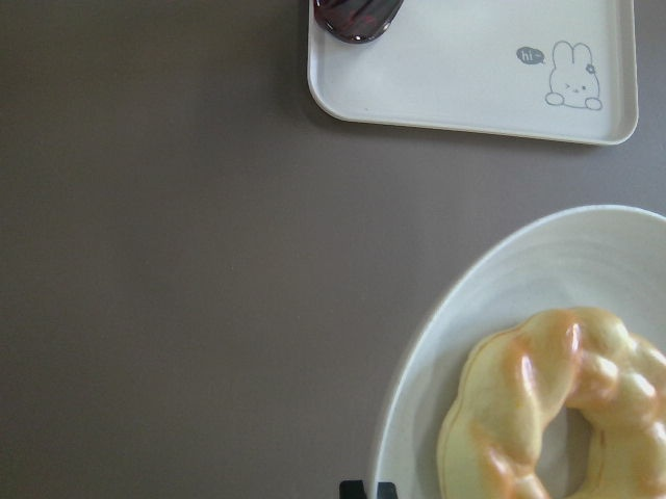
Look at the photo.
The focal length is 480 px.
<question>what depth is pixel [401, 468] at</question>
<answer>I'd estimate 168 mm.</answer>
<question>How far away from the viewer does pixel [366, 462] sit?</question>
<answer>Estimated at 365 mm.</answer>
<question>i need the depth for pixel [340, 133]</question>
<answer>Approximately 383 mm.</answer>
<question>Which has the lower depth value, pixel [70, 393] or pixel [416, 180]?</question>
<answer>Pixel [70, 393] is closer to the camera.</answer>
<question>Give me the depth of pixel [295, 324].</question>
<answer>362 mm from the camera.</answer>
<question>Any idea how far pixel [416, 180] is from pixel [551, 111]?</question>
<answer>Best guess: 145 mm.</answer>
